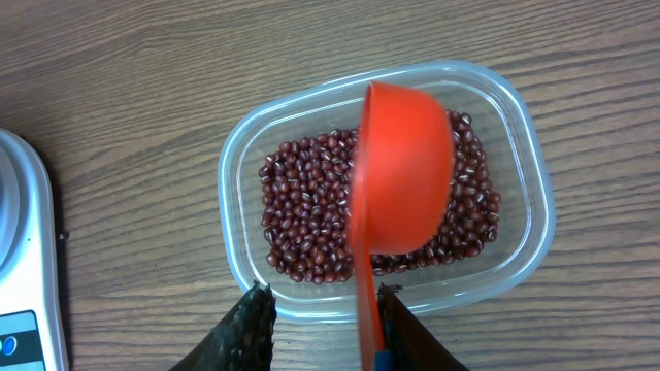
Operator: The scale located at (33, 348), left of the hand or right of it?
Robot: left
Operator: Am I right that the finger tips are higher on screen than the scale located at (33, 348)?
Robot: yes
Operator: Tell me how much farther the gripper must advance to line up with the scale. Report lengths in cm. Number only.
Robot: 10.3
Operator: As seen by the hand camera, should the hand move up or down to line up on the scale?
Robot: down
